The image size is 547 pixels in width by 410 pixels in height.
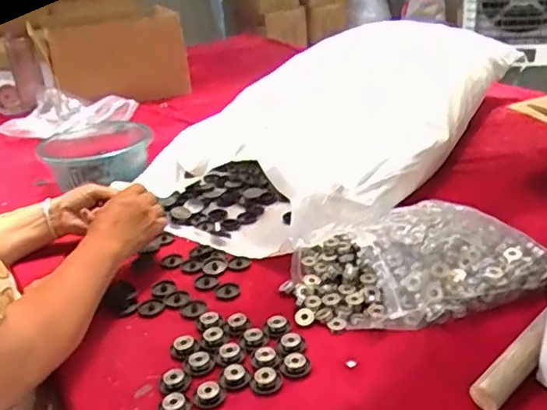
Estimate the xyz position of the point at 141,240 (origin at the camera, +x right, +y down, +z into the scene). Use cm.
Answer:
(-17.2, 4.6, 72.0)

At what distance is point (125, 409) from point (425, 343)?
0.323 meters

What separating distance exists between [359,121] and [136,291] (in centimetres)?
57.9

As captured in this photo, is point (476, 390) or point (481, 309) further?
point (481, 309)

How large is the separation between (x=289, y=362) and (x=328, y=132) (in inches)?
21.83

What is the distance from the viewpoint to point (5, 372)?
1.725 feet

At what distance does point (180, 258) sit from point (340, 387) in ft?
1.070

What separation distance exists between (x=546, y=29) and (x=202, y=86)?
1.830m

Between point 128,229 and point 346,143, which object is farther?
point 346,143

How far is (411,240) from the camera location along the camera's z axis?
0.618 meters

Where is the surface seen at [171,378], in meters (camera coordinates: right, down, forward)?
(-0.106, 0.179, 0.571)

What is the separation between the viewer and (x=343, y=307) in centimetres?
65.9

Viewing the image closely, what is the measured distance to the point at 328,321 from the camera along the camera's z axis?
64.3 cm

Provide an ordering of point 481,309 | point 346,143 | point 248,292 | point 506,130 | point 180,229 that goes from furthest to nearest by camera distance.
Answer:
point 506,130, point 346,143, point 180,229, point 248,292, point 481,309

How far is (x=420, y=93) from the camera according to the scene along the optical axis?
1166 millimetres

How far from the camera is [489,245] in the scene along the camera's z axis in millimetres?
668

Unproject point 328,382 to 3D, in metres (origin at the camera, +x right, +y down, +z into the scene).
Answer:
(0.057, 0.182, 0.567)

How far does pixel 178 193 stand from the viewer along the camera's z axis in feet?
3.140

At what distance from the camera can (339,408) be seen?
1.754 ft

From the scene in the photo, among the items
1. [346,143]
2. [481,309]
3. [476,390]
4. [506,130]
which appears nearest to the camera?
[476,390]

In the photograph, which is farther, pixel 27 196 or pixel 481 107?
pixel 481 107

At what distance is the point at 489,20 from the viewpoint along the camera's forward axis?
259.0 cm

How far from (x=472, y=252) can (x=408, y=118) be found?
1.660 feet
